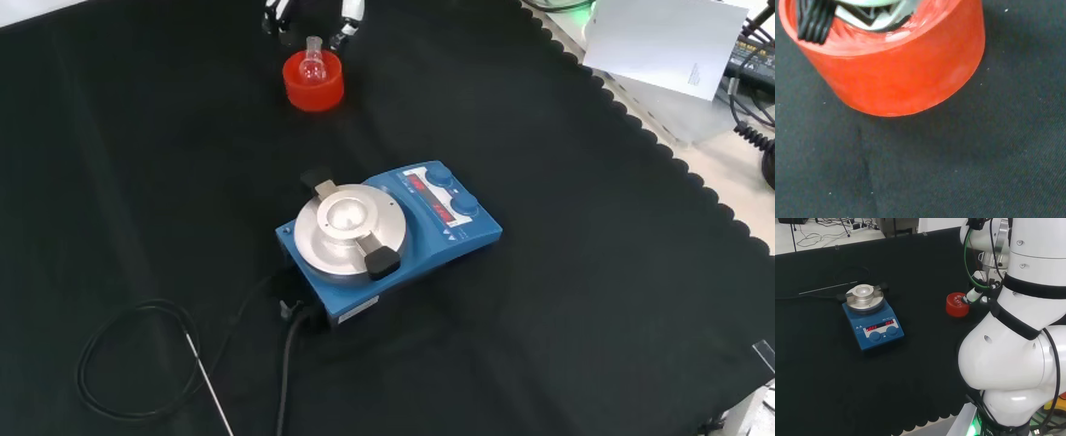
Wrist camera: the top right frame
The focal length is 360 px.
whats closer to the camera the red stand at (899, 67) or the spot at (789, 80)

the red stand at (899, 67)

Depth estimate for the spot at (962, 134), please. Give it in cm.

16.2 centimetres

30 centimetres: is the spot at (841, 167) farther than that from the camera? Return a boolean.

false

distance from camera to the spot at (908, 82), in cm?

15.4 centimetres

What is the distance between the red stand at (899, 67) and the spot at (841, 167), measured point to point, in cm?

5.8 centimetres

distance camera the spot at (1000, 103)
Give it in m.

0.165 metres

